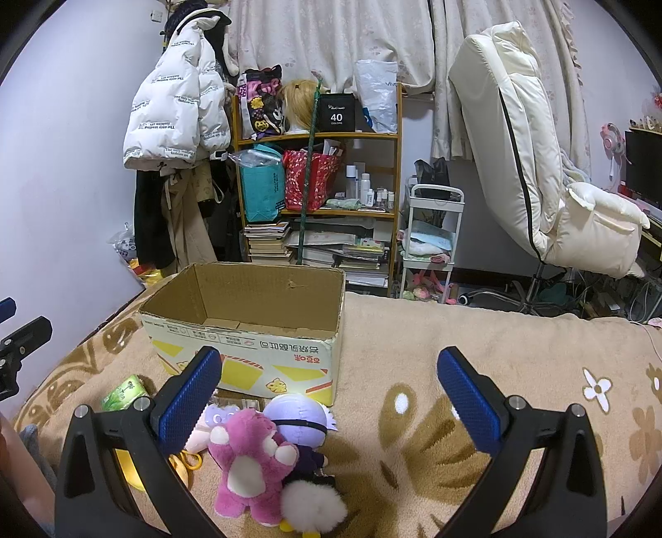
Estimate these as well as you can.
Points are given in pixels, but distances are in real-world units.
**Judging from the image, how far is point x=308, y=93 from point x=507, y=168?**
Estimated: 78.3 centimeters.

**What's the camera depth reading for point x=377, y=199?**
I'd say 105.3 centimeters.

**how far away is point x=356, y=195 from the camera in this shot**
Roughly 106.8 centimeters from the viewpoint.

**What's nearer the camera in this picture, point x=524, y=273 or point x=308, y=93?**
The nearer one is point x=308, y=93.

